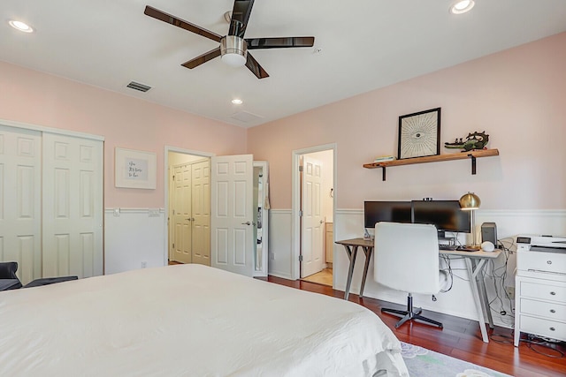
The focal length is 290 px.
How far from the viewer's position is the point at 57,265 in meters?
3.23

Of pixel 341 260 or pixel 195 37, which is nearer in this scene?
pixel 195 37

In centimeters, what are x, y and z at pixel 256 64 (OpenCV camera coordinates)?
(-21, -102, 237)

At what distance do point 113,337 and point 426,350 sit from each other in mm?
2239

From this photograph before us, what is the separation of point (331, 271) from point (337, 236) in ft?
4.43

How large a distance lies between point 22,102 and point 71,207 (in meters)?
1.20

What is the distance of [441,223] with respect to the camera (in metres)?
2.93

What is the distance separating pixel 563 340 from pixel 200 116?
4.76m

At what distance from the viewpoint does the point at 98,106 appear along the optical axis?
140 inches

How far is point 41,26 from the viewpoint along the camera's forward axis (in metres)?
2.33

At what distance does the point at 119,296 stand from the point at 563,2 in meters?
3.52

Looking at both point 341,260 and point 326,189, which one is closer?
point 341,260

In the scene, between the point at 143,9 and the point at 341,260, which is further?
the point at 341,260

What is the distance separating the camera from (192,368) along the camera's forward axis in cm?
86

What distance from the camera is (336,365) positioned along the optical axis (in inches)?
41.3

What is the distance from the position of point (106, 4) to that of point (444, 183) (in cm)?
340

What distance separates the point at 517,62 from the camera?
8.80 ft

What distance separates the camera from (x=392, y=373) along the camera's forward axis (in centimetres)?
127

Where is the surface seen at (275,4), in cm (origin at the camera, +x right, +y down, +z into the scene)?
(-5, -132, 208)

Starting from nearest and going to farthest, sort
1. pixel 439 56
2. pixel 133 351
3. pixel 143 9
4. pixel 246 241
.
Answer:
pixel 133 351 → pixel 143 9 → pixel 439 56 → pixel 246 241

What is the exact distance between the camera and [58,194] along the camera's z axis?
10.7 ft

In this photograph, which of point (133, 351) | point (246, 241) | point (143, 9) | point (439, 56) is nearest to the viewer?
point (133, 351)

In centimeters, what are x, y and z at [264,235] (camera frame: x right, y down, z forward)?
(-29, 76, 471)
